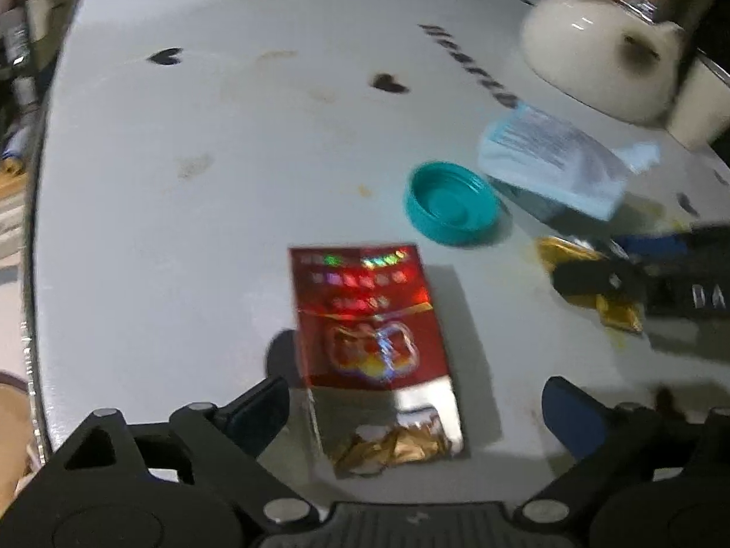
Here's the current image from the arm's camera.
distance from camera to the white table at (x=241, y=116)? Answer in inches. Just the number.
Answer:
9.3
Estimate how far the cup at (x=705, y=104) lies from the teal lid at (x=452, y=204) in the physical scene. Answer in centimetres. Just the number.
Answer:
37.1
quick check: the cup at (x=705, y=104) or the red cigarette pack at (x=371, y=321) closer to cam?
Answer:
red cigarette pack
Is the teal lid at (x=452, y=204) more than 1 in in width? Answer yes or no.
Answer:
Yes.
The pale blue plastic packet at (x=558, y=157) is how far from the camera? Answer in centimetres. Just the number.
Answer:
20.9
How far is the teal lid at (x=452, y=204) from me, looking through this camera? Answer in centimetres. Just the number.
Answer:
23.2
